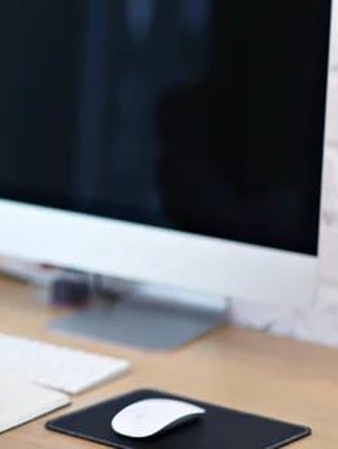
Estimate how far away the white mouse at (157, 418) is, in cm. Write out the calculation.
Endpoints: (116, 434), (195, 405)
Real span: about 9.4 cm
Span in the image = sqrt((195 - 116)^2 + (434 - 405)^2) = 84 px
Focal length: about 1990 px
Depth = focal length * real span / span in the image = 1990 * 9.4 / 84 = 222.7 cm
